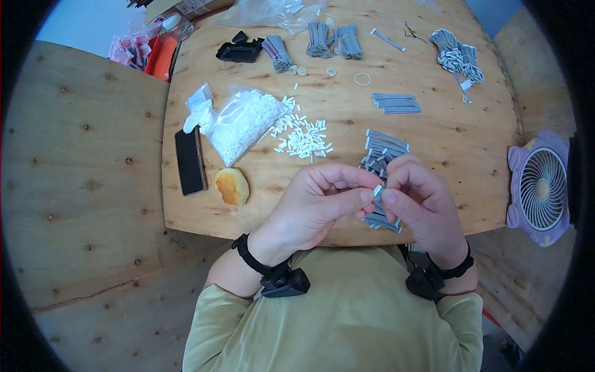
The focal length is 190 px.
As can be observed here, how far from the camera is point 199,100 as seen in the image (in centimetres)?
39.4

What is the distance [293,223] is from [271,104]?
25.2 centimetres

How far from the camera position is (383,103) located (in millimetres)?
315

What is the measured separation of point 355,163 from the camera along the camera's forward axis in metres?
0.335

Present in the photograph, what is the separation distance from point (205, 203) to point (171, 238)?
0.684 ft

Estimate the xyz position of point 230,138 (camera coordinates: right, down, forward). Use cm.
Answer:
(-11.5, -8.1, 34.5)

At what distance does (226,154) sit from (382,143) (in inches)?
11.77

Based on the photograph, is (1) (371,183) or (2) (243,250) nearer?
(1) (371,183)

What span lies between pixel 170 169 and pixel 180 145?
79 mm

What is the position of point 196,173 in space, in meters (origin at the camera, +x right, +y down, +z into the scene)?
(-0.214, -0.016, 0.393)

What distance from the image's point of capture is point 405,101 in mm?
302

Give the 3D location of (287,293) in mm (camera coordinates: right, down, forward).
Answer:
(-4, 139, 206)

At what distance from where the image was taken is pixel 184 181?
40.6cm

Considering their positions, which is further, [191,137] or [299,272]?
[191,137]

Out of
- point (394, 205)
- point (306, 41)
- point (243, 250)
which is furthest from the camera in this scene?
point (306, 41)

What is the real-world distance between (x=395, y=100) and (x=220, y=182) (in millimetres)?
378

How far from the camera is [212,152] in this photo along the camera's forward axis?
408mm

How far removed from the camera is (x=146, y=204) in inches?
15.56

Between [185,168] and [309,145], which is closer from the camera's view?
[309,145]

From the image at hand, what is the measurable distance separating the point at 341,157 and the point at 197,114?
329mm

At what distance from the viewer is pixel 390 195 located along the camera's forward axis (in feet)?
0.518

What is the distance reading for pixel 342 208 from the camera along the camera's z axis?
0.163m

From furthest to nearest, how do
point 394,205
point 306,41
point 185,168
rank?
point 185,168 → point 306,41 → point 394,205
